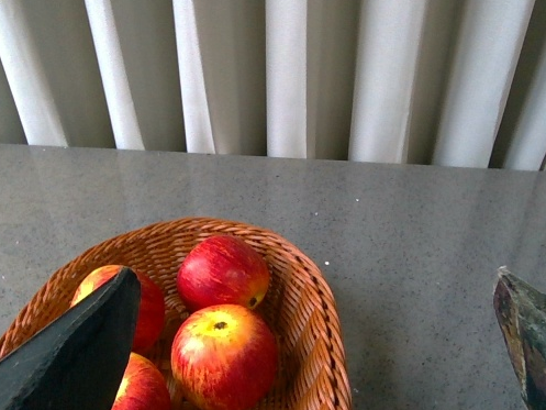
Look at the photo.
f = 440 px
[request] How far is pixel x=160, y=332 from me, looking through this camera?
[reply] approx. 34.6 cm
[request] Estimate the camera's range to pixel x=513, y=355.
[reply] approx. 9.2 cm
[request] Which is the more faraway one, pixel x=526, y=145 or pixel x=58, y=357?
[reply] pixel x=526, y=145
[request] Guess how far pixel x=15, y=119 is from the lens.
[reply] approx. 74.3 cm
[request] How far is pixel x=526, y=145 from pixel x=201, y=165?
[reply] approx. 49.4 cm
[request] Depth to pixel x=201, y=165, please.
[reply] approx. 68.0 cm
